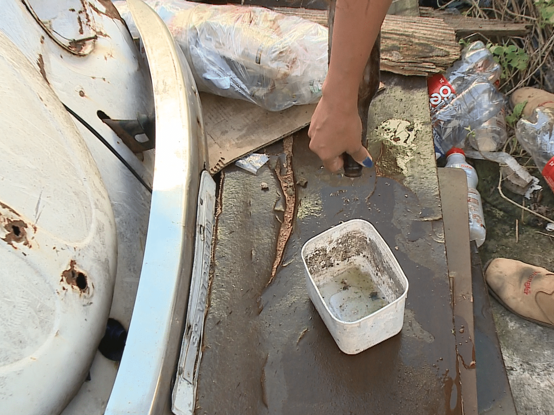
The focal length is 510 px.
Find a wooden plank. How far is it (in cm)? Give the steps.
Location: (405, 41)
Endpoints: (273, 9), (458, 56)
Size in pixels = √((458 − 273)² + (56 − 9)²) = 191 px
True size ≈ 40.9 cm
Distance = focal length × true size ÷ size in pixels = 510 × 40.9 ÷ 191 = 109.2 cm
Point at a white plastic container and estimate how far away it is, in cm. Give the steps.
Location: (356, 285)
Endpoints: (335, 226), (374, 345)
Size in pixels = √((374 − 335)² + (345 − 226)²) = 125 px
True size ≈ 17.6 cm
Distance = focal length × true size ÷ size in pixels = 510 × 17.6 ÷ 125 = 71.8 cm
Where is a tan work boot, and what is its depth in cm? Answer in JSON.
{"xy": [553, 300], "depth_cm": 85.1}
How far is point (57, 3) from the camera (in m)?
0.731
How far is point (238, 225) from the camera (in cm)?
82.0
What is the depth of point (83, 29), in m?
0.737
